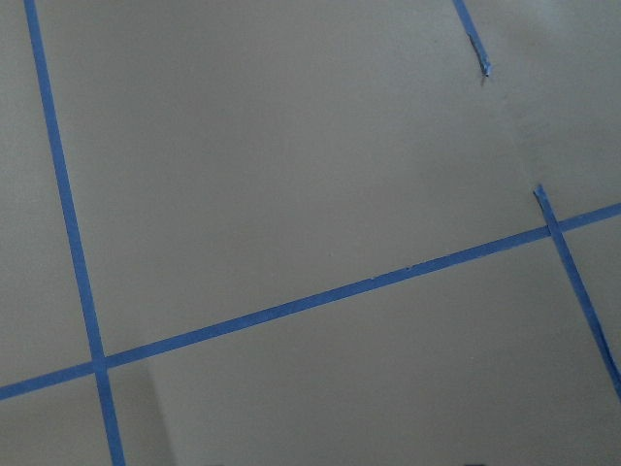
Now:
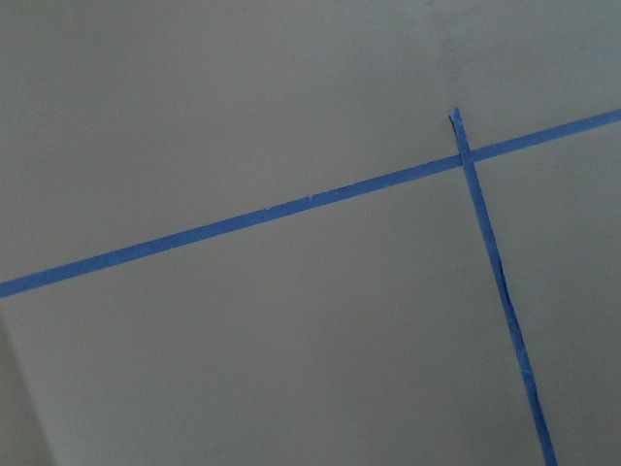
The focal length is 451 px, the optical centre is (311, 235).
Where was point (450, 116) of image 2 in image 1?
[534, 192]
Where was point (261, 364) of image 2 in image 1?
[371, 424]
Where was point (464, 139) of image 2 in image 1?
[550, 211]
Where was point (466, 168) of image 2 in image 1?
[555, 238]
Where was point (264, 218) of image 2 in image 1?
[369, 287]
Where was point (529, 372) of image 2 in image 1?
out of view
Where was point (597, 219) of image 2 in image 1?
out of view
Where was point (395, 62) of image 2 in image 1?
[479, 148]
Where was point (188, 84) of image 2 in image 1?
[303, 176]
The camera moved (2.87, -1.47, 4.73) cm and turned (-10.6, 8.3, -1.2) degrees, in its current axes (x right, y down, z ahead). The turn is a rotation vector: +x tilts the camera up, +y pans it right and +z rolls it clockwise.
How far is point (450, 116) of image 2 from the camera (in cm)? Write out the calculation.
Same point in image 1: (534, 192)
Lens distortion: small
Without the rotation = (534, 192) rotated by (10.6, -8.3, 1.2) degrees = (465, 114)
Disparity in x = 465 − 450 = 15 px
Pixels from centre = 465 − 311 = 154 px
Depth = (focal length × move right − pixels from centre × move ahead) ÷ disparity = (451 × 2.87 − 154 × 4.73) ÷ 15 = (1294.37 − 728.42) ÷ 15 = 565.95 ÷ 15 = 37.7 cm
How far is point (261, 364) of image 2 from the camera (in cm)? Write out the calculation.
Same point in image 1: (371, 424)
Lens distortion: small
Without the rotation = (371, 424) rotated by (10.6, -8.3, 1.2) degrees = (301, 331)
Disparity in x = 301 − 261 = 40 px
Pixels from centre = 301 − 311 = -10 px
Depth = (focal length × move right − pixels from centre × move ahead) ÷ disparity = (451 × 2.87 − (-10) × 4.73) ÷ 40 = (1294.37 − (-47.3)) ÷ 40 = 1341.67 ÷ 40 = 33.5 cm
